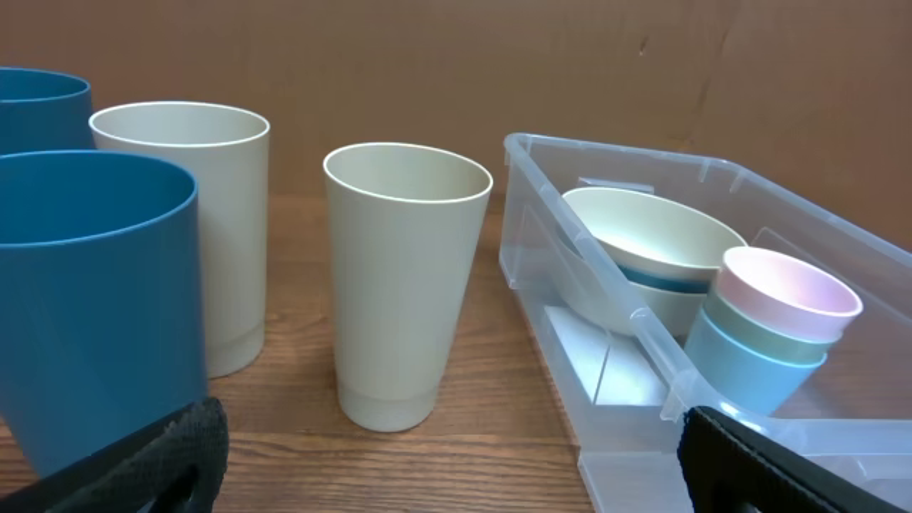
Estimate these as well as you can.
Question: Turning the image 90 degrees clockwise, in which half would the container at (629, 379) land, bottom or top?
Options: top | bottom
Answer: bottom

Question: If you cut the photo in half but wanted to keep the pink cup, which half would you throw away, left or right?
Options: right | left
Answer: left

